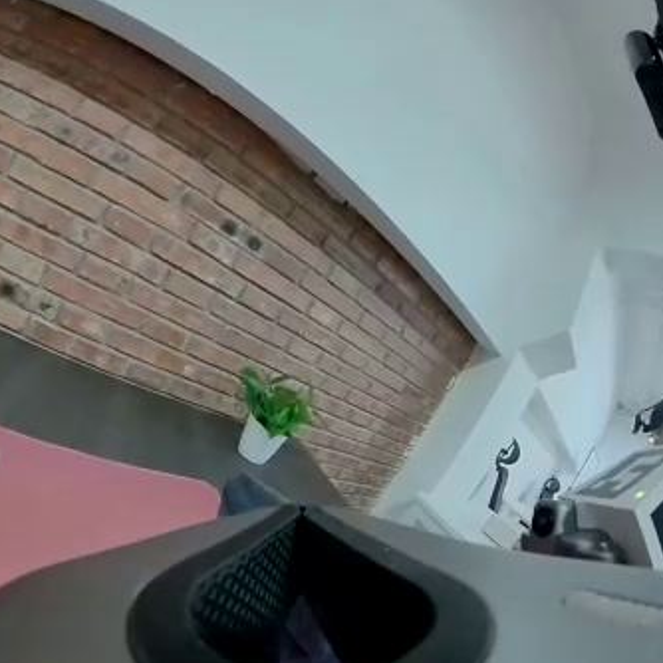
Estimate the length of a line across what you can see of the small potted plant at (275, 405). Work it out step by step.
Physical size ≈ 18.0 cm
Endpoints: (274, 454), (276, 376)
Size in the image = √((276 − 274)² + (454 − 376)²) = 78 px
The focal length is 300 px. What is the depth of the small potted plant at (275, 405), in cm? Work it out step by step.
Depth = focal length × physical size ÷ size in the image = 300 × 18.0 ÷ 78 = 69.2 cm
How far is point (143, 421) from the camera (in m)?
0.57
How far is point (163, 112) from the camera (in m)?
0.50
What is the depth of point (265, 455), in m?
0.68
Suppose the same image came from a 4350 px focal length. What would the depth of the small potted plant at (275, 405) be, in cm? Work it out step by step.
Depth = focal length × physical size ÷ size in the image = 4350 × 18.0 ÷ 78 = 1003.8 cm
